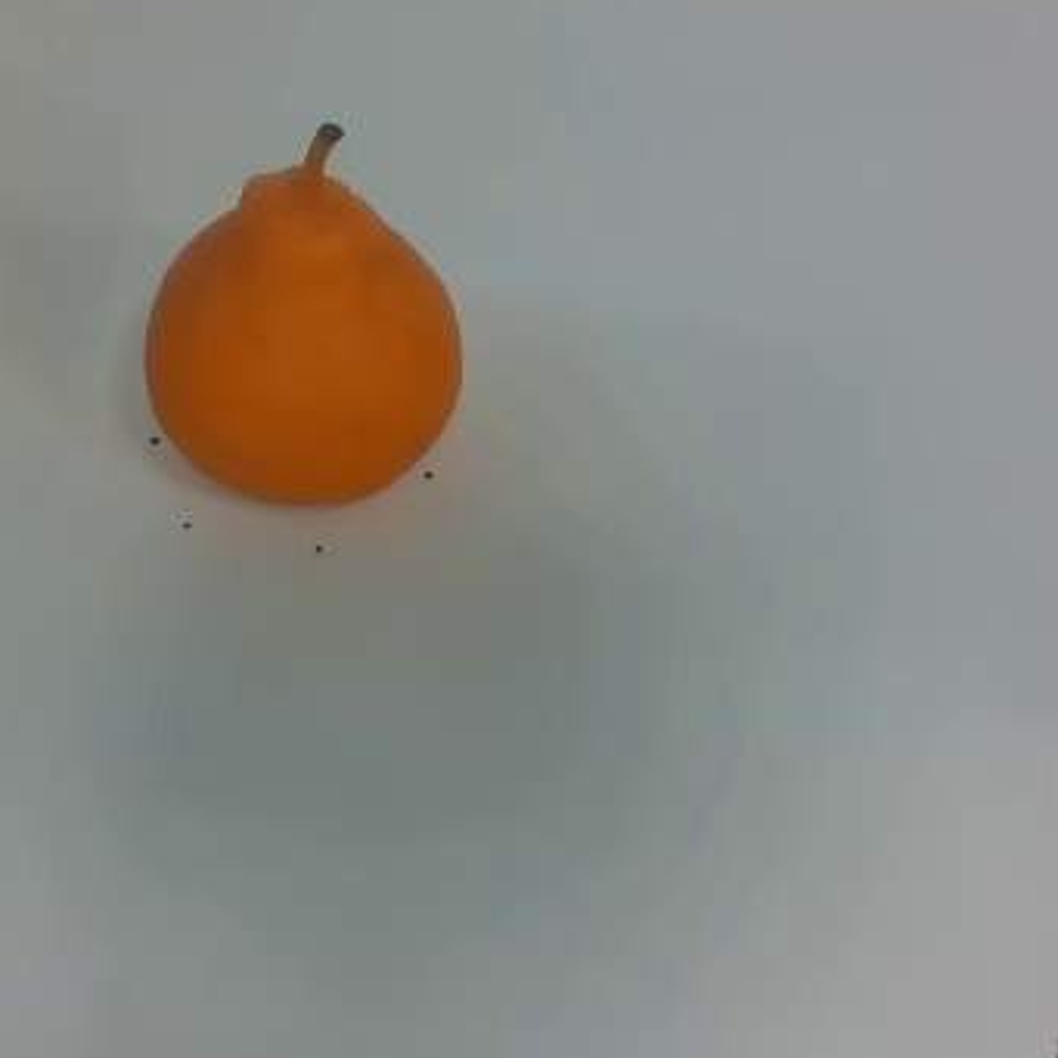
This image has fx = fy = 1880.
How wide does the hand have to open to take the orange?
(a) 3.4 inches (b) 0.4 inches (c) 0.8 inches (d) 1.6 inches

a

